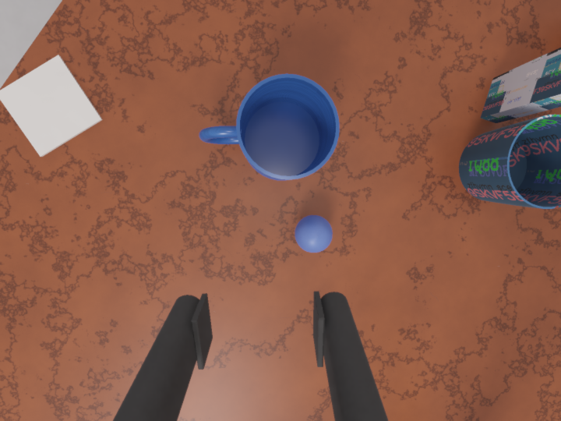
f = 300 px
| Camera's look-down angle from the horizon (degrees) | 84 |
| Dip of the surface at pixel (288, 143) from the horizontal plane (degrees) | 0 |
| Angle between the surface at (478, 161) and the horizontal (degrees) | 87 |
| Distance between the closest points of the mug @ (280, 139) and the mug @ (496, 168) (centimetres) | 15.7 |
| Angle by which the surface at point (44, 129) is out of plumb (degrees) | 90 |
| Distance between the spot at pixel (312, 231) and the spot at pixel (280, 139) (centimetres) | 10.5 |
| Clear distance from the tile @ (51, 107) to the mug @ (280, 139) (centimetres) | 11.6 |
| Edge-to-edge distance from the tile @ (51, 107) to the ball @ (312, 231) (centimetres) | 23.1 |
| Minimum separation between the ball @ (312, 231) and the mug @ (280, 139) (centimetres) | 4.1 |
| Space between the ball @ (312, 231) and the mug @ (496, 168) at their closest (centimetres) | 16.0 |
